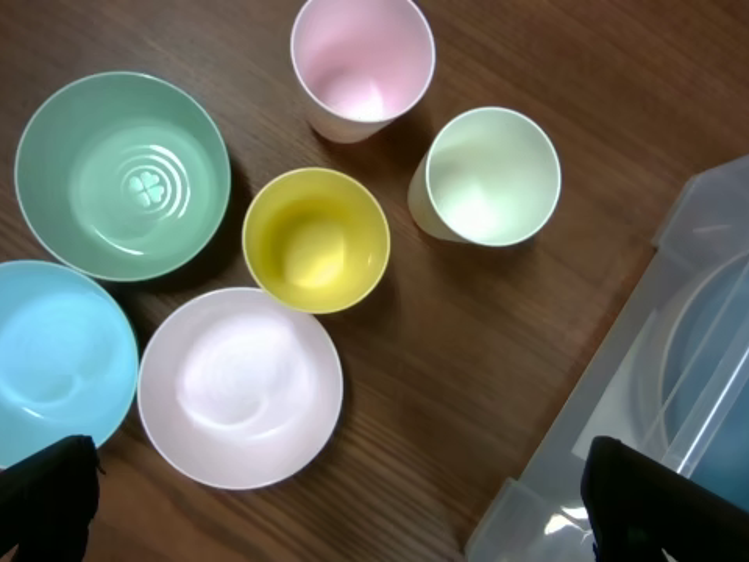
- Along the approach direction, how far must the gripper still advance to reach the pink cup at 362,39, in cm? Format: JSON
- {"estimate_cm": 28.0}
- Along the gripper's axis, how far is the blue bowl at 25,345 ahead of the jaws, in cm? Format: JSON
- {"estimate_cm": 20.3}
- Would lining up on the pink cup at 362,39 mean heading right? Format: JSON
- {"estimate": true}
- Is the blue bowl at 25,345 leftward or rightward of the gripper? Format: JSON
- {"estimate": "left"}
